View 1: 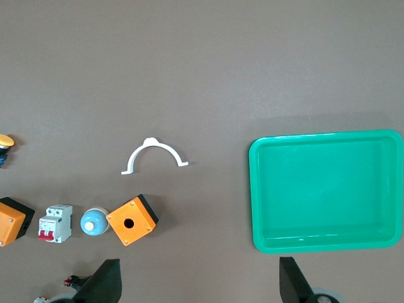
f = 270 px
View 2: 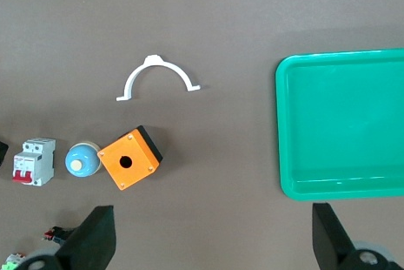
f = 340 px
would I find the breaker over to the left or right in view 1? left
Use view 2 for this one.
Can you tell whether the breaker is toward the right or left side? left
